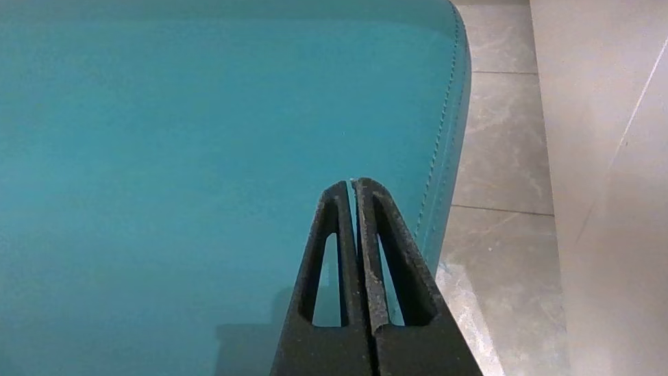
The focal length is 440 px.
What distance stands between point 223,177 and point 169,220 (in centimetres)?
3.2

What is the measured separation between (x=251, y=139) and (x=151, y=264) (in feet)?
0.257

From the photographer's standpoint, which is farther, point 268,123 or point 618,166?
point 618,166

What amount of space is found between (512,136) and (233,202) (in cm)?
110.5

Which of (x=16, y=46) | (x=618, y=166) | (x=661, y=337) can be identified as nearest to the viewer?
(x=16, y=46)

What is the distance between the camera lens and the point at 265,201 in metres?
0.206

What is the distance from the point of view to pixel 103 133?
245mm

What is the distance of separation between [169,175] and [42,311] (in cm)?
8.3

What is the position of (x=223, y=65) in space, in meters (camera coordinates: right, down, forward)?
(-0.064, -0.071, 0.258)

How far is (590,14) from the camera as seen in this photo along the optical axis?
82.7 centimetres

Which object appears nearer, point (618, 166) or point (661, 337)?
point (661, 337)

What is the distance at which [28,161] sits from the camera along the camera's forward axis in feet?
0.791

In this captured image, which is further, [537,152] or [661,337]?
[537,152]

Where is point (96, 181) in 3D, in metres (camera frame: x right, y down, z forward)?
(-0.124, -0.003, 0.227)

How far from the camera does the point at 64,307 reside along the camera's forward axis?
18.9cm

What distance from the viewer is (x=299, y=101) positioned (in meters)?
0.235

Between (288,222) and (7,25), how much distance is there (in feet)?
0.891

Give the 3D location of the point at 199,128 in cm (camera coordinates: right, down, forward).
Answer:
(-7.2, -3.2, 23.7)

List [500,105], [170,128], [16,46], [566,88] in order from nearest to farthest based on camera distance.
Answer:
[170,128]
[16,46]
[566,88]
[500,105]

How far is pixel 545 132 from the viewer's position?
1.170 metres

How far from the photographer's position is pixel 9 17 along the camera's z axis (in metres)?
0.316

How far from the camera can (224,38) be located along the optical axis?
0.886 feet

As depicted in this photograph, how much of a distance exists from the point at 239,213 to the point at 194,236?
0.023 meters
